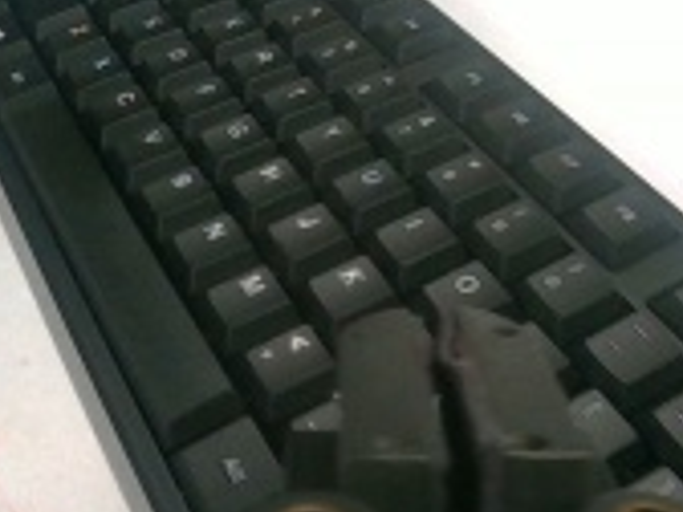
Has the point at (530, 477) got more than 35mm of space between it and the camera? (Y/N)
Answer:
Y
How far back from the lens is the point at (538, 310)? Answer in a sentence.
Answer:
From where the picture was taken, the point at (538, 310) is about 176mm away.
How much farther than the point at (489, 371) is the point at (306, 132) from the camera? Answer in a sentence.
Answer:
Relative to the camera, the point at (306, 132) is deeper than the point at (489, 371) by 129mm.
Tell me: the point at (371, 412) or the point at (461, 168), which is nearer the camera? Answer in a sentence.
Answer:
Of the point at (371, 412) and the point at (461, 168), the one in front from the camera's view is the point at (371, 412).
How far away from the viewer does the point at (176, 91) sit? Answer in a sentence.
Answer:
Measured from the camera, the point at (176, 91) is 231mm away.
The point at (176, 91) and the point at (461, 168): distance? Answer in a sentence.
Answer:
The distance of the point at (176, 91) from the point at (461, 168) is about 78mm.
